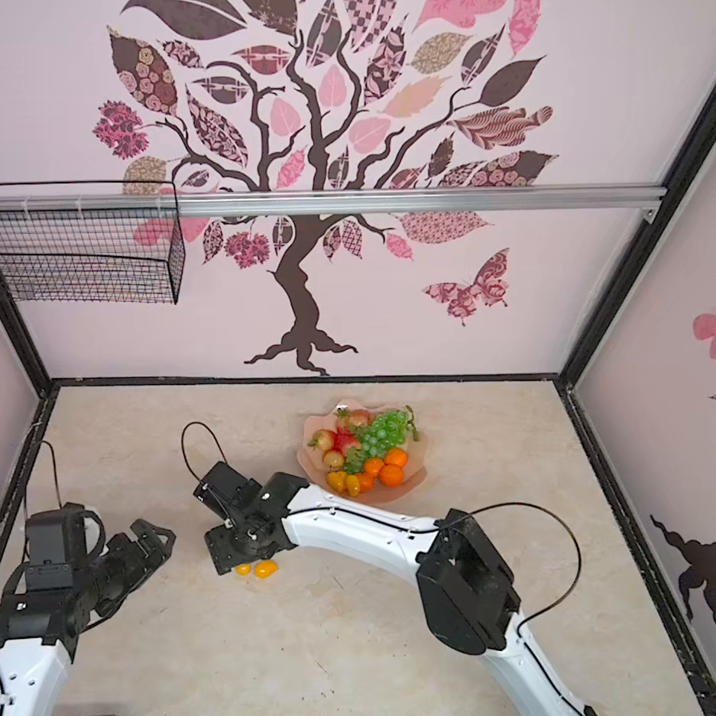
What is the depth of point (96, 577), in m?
0.660
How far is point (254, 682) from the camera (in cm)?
83.9
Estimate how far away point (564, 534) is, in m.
0.563
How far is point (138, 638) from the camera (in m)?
0.886
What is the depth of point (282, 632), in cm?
88.5
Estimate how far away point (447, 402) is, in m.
1.189
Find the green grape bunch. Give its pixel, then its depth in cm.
(387, 431), 104.4 cm
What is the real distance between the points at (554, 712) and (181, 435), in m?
0.556
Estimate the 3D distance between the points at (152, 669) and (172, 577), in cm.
14.9
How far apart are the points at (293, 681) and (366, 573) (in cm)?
21.6
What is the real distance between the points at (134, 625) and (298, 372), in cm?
63.5
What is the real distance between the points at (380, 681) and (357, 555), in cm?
33.0
